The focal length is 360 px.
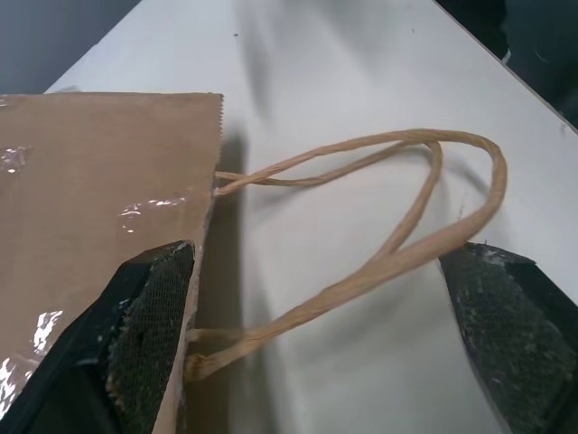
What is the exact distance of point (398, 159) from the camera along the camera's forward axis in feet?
0.428

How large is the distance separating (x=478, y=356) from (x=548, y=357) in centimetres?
2.1

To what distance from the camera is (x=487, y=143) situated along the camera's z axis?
0.112m

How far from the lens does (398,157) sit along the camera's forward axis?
0.429 ft

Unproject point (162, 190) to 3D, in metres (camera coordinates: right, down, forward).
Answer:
(-0.049, -0.011, 0.141)

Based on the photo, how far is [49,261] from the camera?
129mm

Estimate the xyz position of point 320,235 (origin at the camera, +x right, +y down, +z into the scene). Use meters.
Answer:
(0.012, 0.006, 0.133)

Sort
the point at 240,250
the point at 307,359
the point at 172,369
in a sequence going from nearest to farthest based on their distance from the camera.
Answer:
the point at 172,369 → the point at 307,359 → the point at 240,250

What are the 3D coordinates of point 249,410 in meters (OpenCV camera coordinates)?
(-0.012, 0.060, 0.111)

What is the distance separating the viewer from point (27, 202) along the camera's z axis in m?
0.142

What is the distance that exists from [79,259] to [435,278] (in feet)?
0.393

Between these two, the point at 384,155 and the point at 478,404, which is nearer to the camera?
the point at 478,404

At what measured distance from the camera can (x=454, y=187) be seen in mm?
112

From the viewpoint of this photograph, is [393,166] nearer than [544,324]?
No

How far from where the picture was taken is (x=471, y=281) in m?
0.084

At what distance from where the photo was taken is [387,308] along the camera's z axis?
10.2 cm

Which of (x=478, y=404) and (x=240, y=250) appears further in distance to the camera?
(x=240, y=250)

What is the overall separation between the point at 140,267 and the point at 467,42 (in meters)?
0.155

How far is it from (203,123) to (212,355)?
0.316ft

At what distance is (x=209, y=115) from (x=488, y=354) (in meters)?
0.136

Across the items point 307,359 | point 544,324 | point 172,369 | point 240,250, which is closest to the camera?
point 544,324

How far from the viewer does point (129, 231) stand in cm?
13.2
